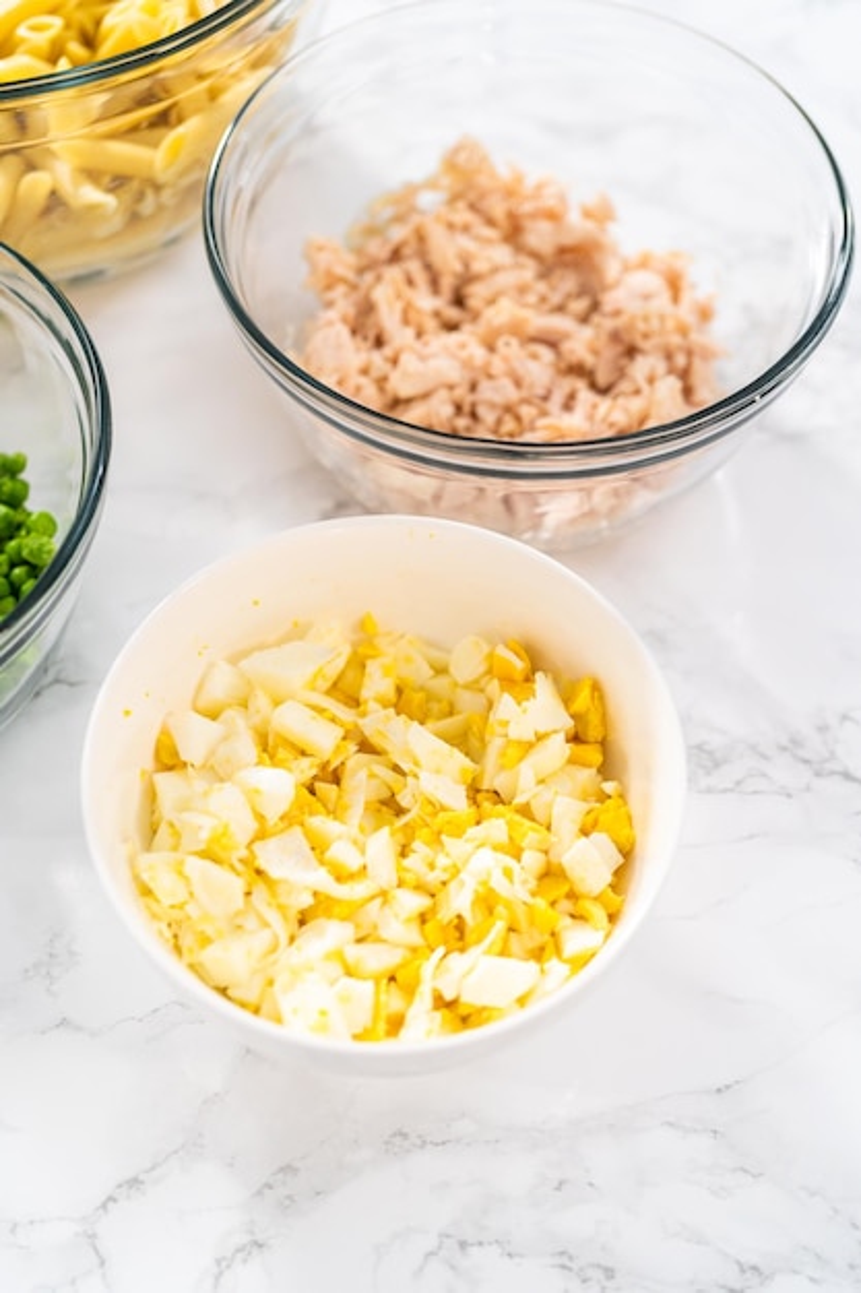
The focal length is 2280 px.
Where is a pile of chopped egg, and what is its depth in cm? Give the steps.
Pixel: (383, 831)
Endpoints: (135, 852), (630, 831)
Apparent size = √((630 - 135)² + (852 - 831)²) = 495 px
True size ≈ 12.3 cm
Distance = focal length × true size / apparent size = 2280 × 12.3 / 495 = 56.7 cm
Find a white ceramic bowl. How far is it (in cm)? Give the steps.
Pixel: (438, 612)
Endpoints: (87, 732), (670, 699)
Apparent size = √((670 - 87)² + (732 - 699)²) = 584 px
True size ≈ 15.2 cm
Distance = focal length × true size / apparent size = 2280 × 15.2 / 584 = 59.3 cm
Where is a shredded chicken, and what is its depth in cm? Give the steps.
Pixel: (504, 312)
Endpoints: (310, 275), (715, 354)
Apparent size = √((715 - 310)² + (354 - 275)²) = 413 px
True size ≈ 12.3 cm
Distance = focal length × true size / apparent size = 2280 × 12.3 / 413 = 67.9 cm
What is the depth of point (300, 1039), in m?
0.519
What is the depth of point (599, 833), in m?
0.569
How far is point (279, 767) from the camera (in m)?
0.578
